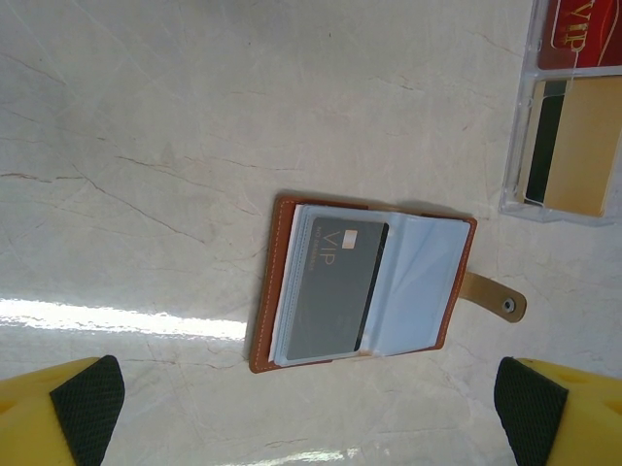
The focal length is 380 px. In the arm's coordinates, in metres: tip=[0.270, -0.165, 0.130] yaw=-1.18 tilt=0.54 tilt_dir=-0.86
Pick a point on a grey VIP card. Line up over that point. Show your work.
Grey VIP card: pixel (335, 286)
Going straight down, the gripper lands at: (192, 248)
Error right in the picture ≈ 0.077 m
Error up in the picture ≈ -0.034 m
Picture right, in the arm's axes = (cos(yaw), sin(yaw)) = (cos(-1.18), sin(-1.18)) = (0.381, -0.925)
Picture up, in the arm's axes = (-sin(yaw), cos(yaw)) = (0.925, 0.381)
Move = error right × picture right + error up × picture up = 0.077 × (0.381, -0.925) + (-0.034) × (0.925, 0.381) = (-0.002, -0.084) m
New position = tip + move = (0.270, -0.165) + (-0.002, -0.084) = (0.268, -0.249) m
Length of the move = √((-0.002)² + (-0.084)²) = 0.084 m
Lined up before moving (within 0.02 m)? 0.084 ≥ 0.02, so no
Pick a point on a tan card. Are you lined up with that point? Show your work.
Tan card: pixel (583, 146)
Going straight down, the gripper lands at: (192, 248)
Error right in the picture ≈ 0.244 m
Error up in the picture ≈ 0.042 m
Picture right, in the arm's axes = (cos(yaw), sin(yaw)) = (cos(-1.18), sin(-1.18)) = (0.381, -0.925)
Picture up, in the arm's axes = (-sin(yaw), cos(yaw)) = (0.925, 0.381)
Move = error right × picture right + error up × picture up = 0.244 × (0.381, -0.925) + 0.042 × (0.925, 0.381) = (0.132, -0.210) m
New position = tip + move = (0.270, -0.165) + (0.132, -0.210) = (0.402, -0.375) m
Length of the move = √(0.132² + (-0.210)²) = 0.248 m
Lined up (within 0.02 m)? 0.248 ≥ 0.02, so no
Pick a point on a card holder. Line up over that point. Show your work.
Card holder: pixel (364, 282)
Going straight down, the gripper lands at: (192, 248)
Error right in the picture ≈ 0.098 m
Error up in the picture ≈ -0.035 m
Picture right, in the arm's axes = (cos(yaw), sin(yaw)) = (cos(-1.18), sin(-1.18)) = (0.381, -0.925)
Picture up, in the arm's axes = (-sin(yaw), cos(yaw)) = (0.925, 0.381)
Move = error right × picture right + error up × picture up = 0.098 × (0.381, -0.925) + (-0.035) × (0.925, 0.381) = (0.005, -0.104) m
New position = tip + move = (0.270, -0.165) + (0.005, -0.104) = (0.275, -0.269) m
Length of the move = √(0.005² + (-0.104)²) = 0.104 m
Lined up before moving (within 0.02 m)? 0.104 ≥ 0.02, so no
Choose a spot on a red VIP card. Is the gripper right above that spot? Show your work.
Red VIP card: pixel (583, 29)
Going straight down, the gripper lands at: (192, 248)
Error right in the picture ≈ 0.242 m
Error up in the picture ≈ 0.112 m
Picture right, in the arm's axes = (cos(yaw), sin(yaw)) = (cos(-1.18), sin(-1.18)) = (0.381, -0.925)
Picture up, in the arm's axes = (-sin(yaw), cos(yaw)) = (0.925, 0.381)
Move = error right × picture right + error up × picture up = 0.242 × (0.381, -0.925) + 0.112 × (0.925, 0.381) = (0.196, -0.181) m
New position = tip + move = (0.270, -0.165) + (0.196, -0.181) = (0.466, -0.346) m
Length of the move = √(0.196² + (-0.181)²) = 0.267 m
Lined up (within 0.02 m)? 0.267 ≥ 0.02, so no
